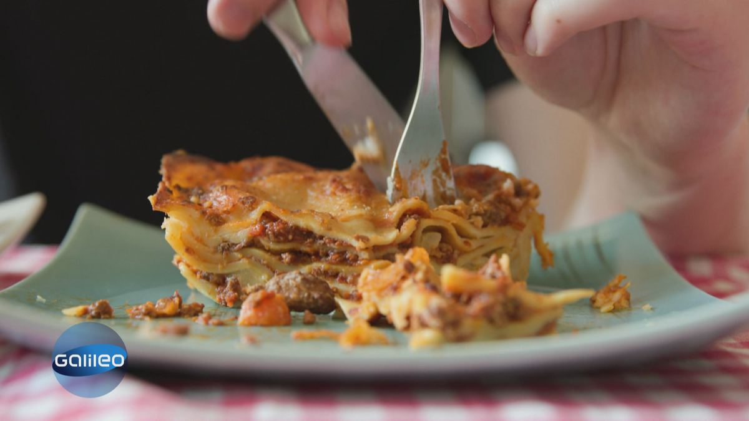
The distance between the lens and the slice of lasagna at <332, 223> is 28.1 cm.
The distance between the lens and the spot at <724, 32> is 28.9 cm.
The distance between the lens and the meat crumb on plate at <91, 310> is 25.6 cm.
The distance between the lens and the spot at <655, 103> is 34.2 cm.
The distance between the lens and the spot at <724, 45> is 29.6 cm.
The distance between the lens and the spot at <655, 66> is 32.9 cm.
